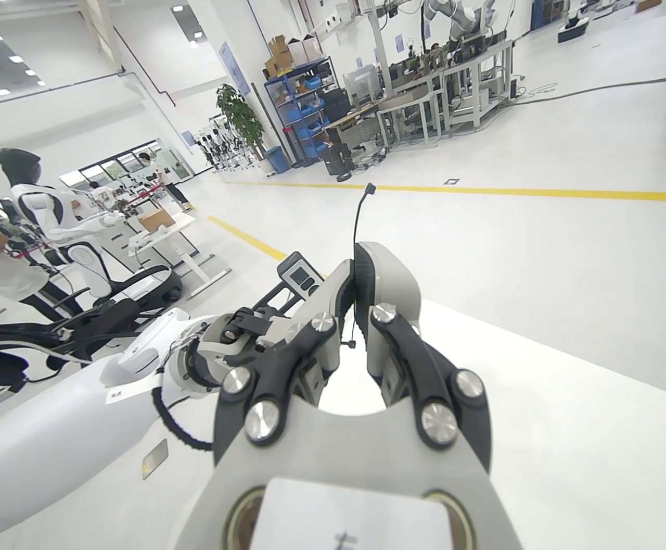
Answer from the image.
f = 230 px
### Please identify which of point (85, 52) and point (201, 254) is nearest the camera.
It looks like point (201, 254) is nearer.

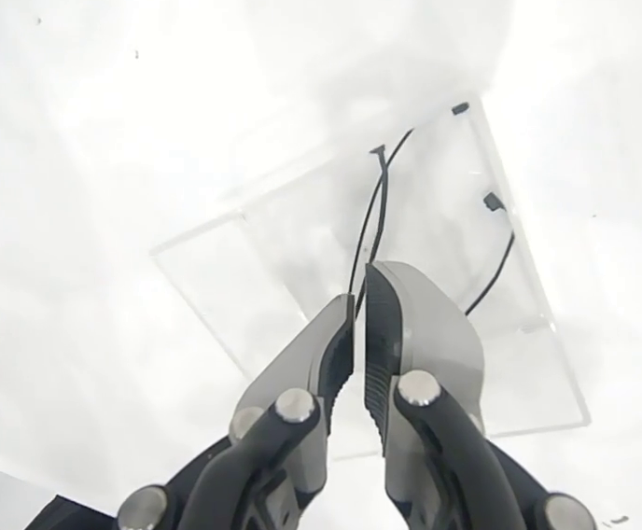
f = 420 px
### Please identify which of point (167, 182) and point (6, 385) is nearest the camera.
It looks like point (167, 182) is nearer.

